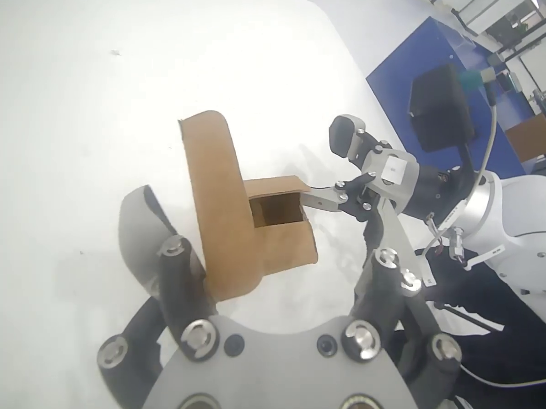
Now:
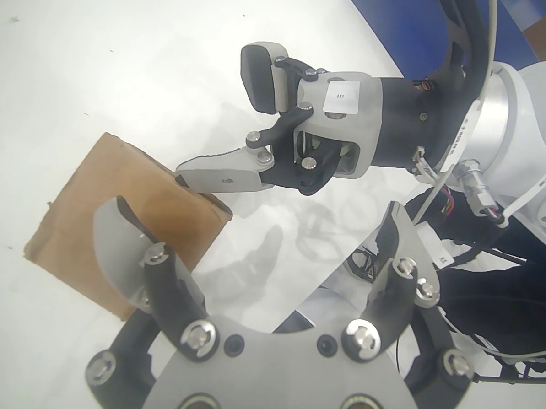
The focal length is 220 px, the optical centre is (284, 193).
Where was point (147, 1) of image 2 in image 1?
[225, 66]
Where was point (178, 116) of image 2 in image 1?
[240, 162]
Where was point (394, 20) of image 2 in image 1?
[403, 110]
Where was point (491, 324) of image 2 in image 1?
[473, 386]
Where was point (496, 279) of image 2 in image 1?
[475, 341]
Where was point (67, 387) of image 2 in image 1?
[108, 399]
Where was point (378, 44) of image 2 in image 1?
[389, 126]
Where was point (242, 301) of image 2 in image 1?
[274, 331]
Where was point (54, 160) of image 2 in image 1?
[138, 181]
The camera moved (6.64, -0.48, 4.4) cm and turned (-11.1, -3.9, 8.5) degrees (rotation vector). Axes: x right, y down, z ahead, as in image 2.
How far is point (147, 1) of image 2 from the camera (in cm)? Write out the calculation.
Same point in image 1: (225, 66)
Lens distortion: too large to triangulate
Estimated depth ≈ 24.5 cm
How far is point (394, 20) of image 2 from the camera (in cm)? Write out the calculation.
Same point in image 1: (403, 110)
Lens distortion: too large to triangulate
Estimated depth ≈ 38.3 cm
